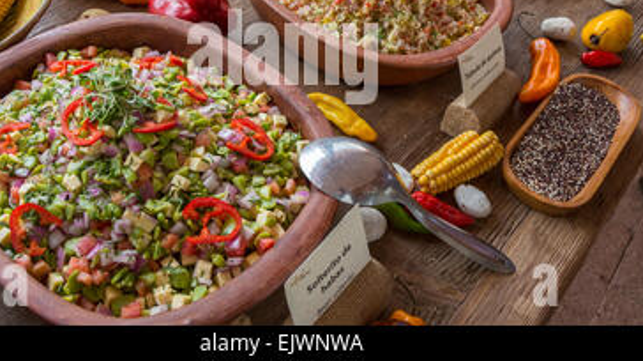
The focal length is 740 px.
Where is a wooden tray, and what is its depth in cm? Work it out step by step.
Location: (606, 163)
Edges: (527, 204), (627, 92)
Span in pixels = √((627 − 527)² + (204 − 92)²) = 150 px
True span ≈ 15.7 cm
Distance from the camera = focal length × true span ÷ span in pixels = 740 × 15.7 ÷ 150 = 77.5 cm
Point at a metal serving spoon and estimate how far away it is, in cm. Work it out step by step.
Location: (382, 186)
Edges: (308, 145), (514, 269)
Span in pixels = √((514 − 308)² + (269 − 145)²) = 240 px
True span ≈ 21.2 cm
Distance from the camera = focal length × true span ÷ span in pixels = 740 × 21.2 ÷ 240 = 65.4 cm
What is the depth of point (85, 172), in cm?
63.7
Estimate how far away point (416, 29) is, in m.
0.819
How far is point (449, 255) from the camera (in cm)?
68.0
